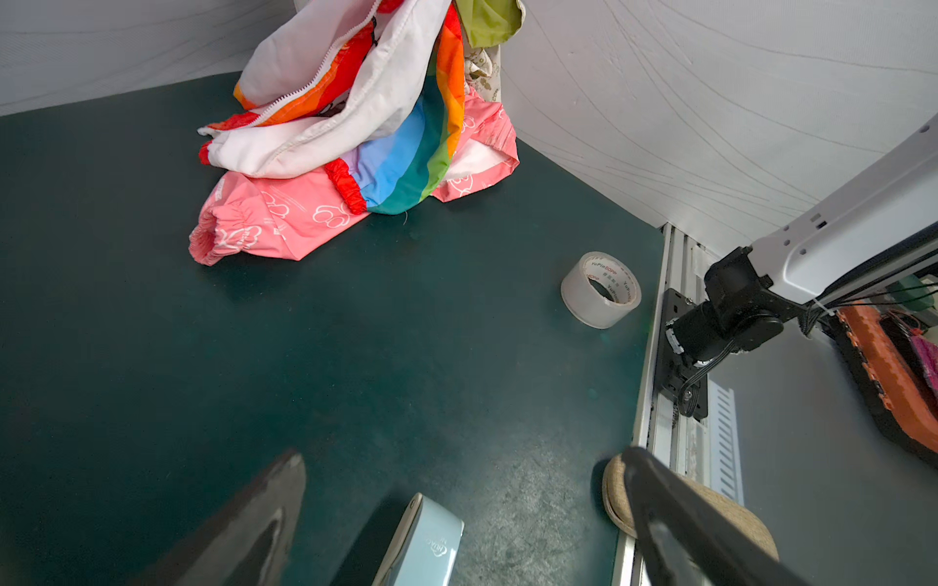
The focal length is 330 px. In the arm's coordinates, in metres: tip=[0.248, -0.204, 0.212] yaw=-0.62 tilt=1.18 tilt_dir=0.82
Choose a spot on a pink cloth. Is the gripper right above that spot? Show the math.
Pink cloth: pixel (278, 218)
Going straight down, the gripper lands at: (376, 539)
Gap right in the image ≈ -0.138 m
Gap up in the image ≈ 0.232 m
Image right, in the arm's axes = (cos(yaw), sin(yaw)) = (cos(-0.62), sin(-0.62)) = (0.814, -0.581)
Image up, in the arm's axes = (-sin(yaw), cos(yaw)) = (0.581, 0.814)
Move = gap right · image right + gap up · image up = -0.138 · (0.814, -0.581) + 0.232 · (0.581, 0.814) = (0.022, 0.269) m
Goal = tip + move = (0.248, -0.204) + (0.022, 0.269) = (0.270, 0.065) m
Length of the move = √(0.022² + 0.269²) = 0.270 m
Lined up (within 0.02 m)? 0.270 ≥ 0.02, so no
